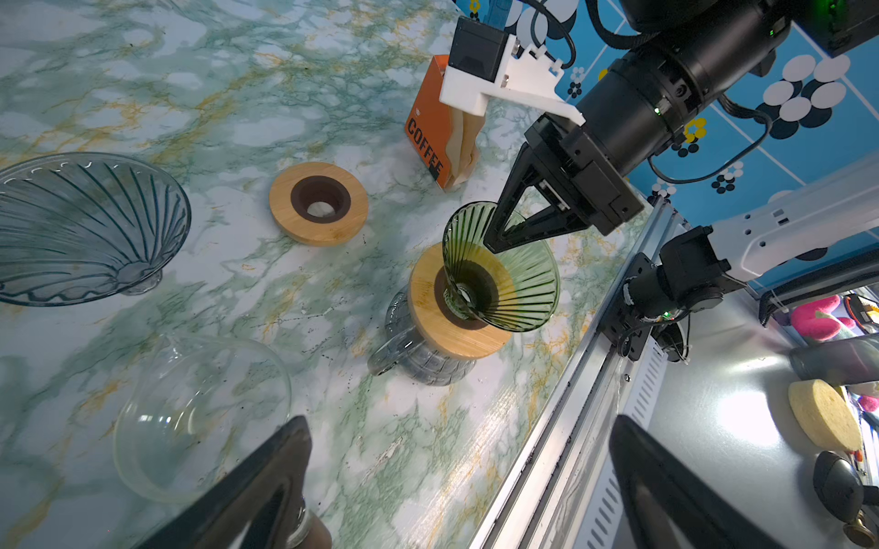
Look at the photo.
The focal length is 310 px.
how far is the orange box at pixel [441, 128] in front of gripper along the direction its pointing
37.3 cm
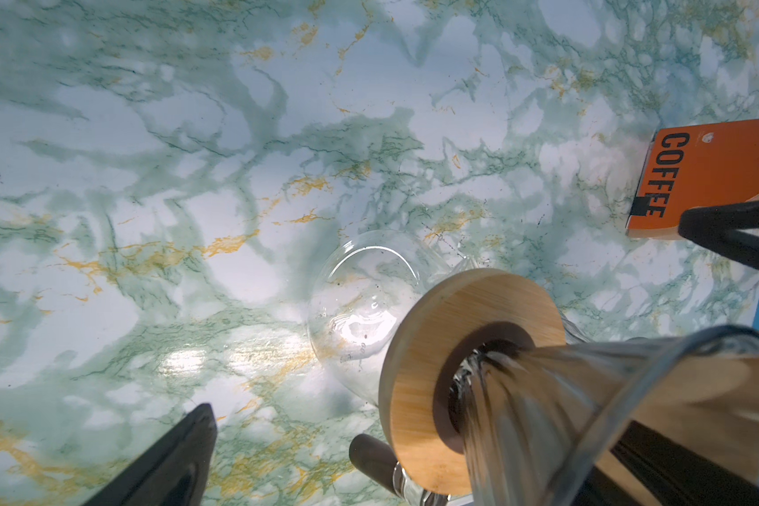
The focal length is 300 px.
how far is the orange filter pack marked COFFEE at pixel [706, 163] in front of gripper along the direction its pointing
23.9 cm
